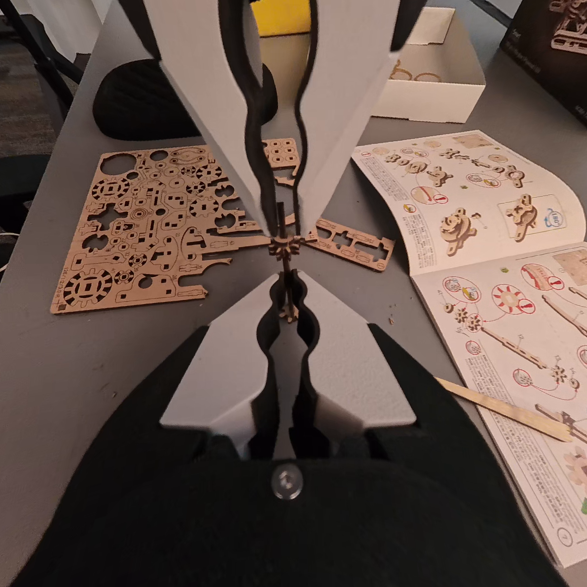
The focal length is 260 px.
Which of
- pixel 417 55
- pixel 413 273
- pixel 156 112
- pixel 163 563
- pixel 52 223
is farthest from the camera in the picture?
pixel 417 55

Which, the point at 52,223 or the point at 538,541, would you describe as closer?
the point at 538,541

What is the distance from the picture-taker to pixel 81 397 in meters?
0.15

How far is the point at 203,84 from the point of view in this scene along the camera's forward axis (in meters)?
0.08

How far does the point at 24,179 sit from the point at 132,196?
0.33m

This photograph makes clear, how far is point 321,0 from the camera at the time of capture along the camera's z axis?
6.2 cm

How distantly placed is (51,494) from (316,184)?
0.19 m

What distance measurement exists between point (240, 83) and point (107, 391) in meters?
0.16

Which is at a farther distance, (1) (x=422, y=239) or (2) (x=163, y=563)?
(1) (x=422, y=239)

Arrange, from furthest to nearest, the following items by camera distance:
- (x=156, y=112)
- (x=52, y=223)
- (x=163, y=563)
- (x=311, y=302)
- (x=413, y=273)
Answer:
(x=156, y=112)
(x=52, y=223)
(x=413, y=273)
(x=311, y=302)
(x=163, y=563)

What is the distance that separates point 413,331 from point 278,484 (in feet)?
0.47

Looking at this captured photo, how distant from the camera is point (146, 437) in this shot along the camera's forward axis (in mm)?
61

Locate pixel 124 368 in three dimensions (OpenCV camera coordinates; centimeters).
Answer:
(-10.0, 4.5, 15.5)

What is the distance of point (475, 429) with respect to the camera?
0.06 metres

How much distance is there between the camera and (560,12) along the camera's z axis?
28.2cm

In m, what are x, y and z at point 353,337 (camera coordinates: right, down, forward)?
(0.020, 0.015, 0.089)

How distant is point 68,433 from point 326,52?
0.654 ft

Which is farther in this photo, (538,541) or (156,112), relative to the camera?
(156,112)

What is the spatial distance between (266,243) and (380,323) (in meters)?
0.10

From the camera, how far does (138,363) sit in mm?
157

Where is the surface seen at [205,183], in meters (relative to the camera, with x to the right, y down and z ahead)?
(-0.075, -0.094, 0.228)

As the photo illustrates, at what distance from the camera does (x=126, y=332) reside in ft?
0.55

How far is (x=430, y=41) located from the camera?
14.07 inches
